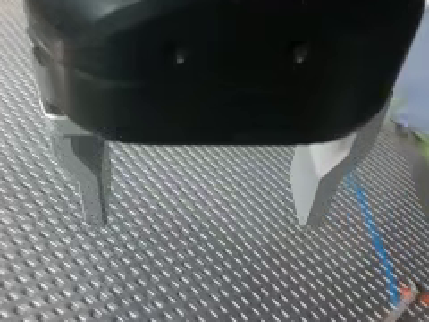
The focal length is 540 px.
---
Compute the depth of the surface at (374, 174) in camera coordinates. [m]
I'd estimate 0.813 m.
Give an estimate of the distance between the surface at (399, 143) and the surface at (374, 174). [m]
That's roughly 0.140 m.
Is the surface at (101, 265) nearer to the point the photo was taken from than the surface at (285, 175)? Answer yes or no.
Yes
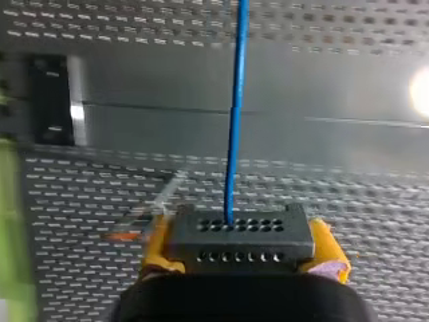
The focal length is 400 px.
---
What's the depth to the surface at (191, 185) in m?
That's 0.468 m.
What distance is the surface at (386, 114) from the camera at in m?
Around 0.418 m.
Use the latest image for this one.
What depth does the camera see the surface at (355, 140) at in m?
Somewhere near 0.429 m.
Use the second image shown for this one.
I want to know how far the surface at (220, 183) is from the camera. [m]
0.462 m.
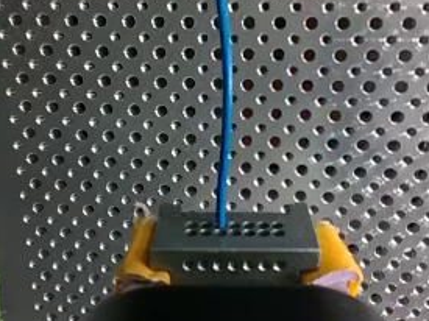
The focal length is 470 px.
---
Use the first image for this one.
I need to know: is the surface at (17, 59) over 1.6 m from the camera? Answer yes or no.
No
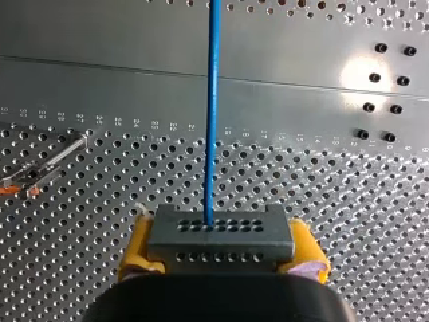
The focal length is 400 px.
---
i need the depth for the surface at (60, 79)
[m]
About 0.425 m.
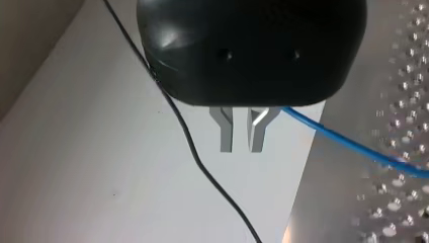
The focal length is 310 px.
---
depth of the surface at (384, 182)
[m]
Approximately 0.243 m.
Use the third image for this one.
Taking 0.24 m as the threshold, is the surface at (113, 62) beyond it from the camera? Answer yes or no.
Yes
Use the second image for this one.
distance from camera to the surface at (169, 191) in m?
Somewhere near 0.422 m.
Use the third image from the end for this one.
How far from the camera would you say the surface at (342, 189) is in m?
Around 0.331 m.
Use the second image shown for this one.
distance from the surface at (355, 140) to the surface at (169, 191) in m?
0.206 m or so.
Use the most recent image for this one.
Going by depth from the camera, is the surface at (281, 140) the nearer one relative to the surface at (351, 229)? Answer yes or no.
No
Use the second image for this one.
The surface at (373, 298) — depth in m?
Roughly 0.470 m from the viewpoint.
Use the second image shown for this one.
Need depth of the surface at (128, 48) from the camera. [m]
The camera is 0.439 m from the surface at (128, 48).
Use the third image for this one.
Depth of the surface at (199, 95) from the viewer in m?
Approximately 0.326 m.
